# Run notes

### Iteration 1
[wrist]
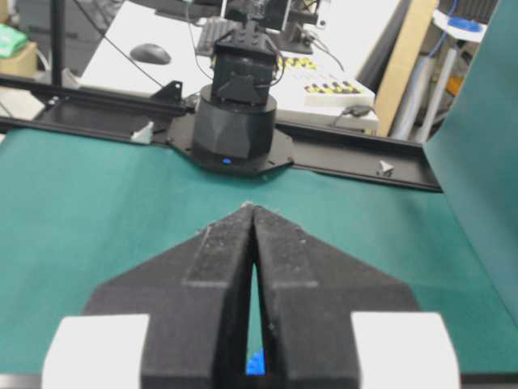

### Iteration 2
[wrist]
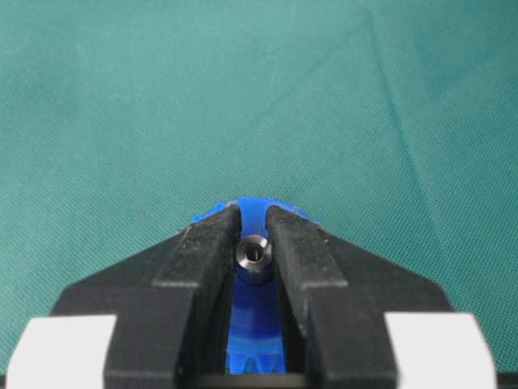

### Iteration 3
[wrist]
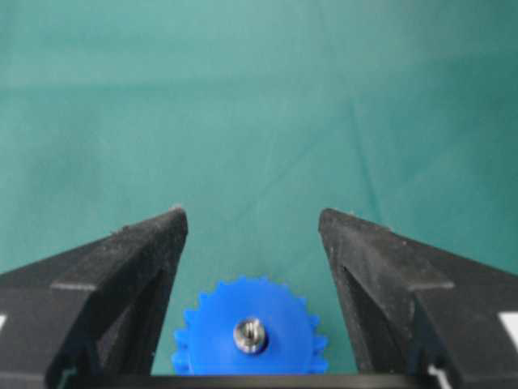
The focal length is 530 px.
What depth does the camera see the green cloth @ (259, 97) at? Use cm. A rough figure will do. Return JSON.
{"value_cm": 32}
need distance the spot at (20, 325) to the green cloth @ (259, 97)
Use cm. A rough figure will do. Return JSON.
{"value_cm": 26}
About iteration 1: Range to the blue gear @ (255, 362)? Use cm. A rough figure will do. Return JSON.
{"value_cm": 44}
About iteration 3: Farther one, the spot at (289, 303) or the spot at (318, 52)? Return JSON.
{"value": "spot at (318, 52)"}
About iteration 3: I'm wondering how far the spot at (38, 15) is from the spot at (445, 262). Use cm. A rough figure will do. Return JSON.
{"value_cm": 34}
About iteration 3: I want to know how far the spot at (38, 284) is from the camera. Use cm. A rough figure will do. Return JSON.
{"value_cm": 8}
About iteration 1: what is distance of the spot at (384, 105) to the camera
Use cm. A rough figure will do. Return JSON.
{"value_cm": 215}
